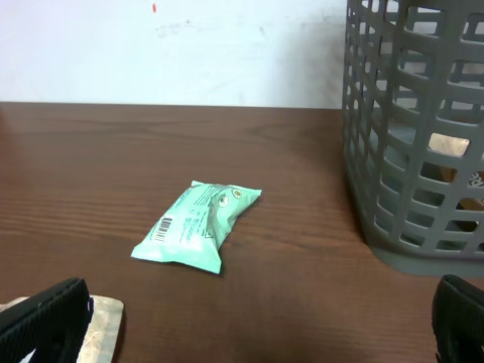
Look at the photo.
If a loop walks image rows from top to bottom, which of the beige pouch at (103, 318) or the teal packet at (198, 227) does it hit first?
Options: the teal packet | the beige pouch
the teal packet
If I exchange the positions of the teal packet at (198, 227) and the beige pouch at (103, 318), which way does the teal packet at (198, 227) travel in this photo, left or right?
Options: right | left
left
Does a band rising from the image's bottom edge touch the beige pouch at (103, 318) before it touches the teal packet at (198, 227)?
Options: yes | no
yes
